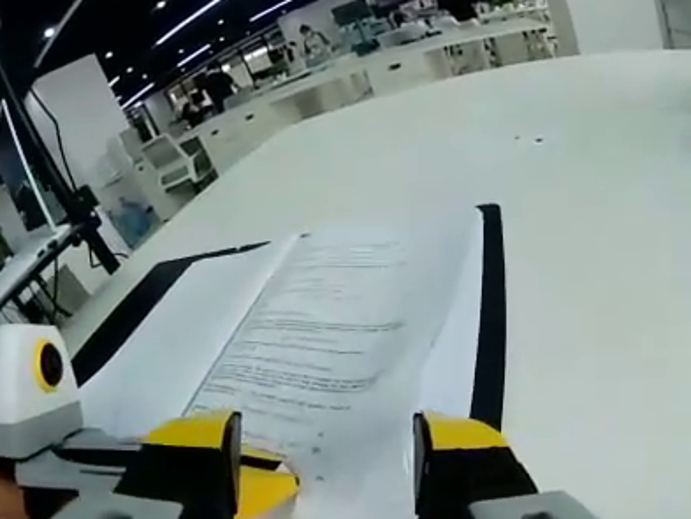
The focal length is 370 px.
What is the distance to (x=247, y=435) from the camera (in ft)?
0.635

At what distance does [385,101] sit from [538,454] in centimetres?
89.5

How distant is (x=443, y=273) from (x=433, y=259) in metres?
0.020

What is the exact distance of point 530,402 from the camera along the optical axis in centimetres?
15.9

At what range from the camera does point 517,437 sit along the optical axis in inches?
5.79

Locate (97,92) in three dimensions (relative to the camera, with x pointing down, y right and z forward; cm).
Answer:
(-212.1, -308.3, 355.6)

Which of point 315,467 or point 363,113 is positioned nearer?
point 315,467

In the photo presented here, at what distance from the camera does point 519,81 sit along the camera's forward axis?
638 millimetres

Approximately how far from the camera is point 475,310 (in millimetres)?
217

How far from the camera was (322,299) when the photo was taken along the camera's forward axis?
11.01 inches

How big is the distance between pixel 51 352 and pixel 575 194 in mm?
391

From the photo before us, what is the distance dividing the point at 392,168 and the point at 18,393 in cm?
45.9

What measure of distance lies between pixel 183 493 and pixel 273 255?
319 mm

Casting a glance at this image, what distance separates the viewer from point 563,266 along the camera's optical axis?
22.2 centimetres

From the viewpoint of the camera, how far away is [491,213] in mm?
302

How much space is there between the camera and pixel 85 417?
263mm

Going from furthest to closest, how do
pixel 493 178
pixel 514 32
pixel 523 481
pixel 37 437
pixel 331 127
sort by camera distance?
pixel 514 32, pixel 331 127, pixel 493 178, pixel 37 437, pixel 523 481

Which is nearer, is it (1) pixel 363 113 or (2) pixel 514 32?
(1) pixel 363 113

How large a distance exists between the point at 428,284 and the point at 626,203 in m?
0.188

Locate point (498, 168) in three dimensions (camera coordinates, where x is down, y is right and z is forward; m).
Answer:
(-0.097, 0.166, 0.368)

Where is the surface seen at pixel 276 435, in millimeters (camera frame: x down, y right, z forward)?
(98, -37, 187)

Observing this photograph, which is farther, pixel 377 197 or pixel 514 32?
pixel 514 32

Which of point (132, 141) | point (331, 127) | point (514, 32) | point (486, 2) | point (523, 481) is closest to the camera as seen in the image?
point (523, 481)
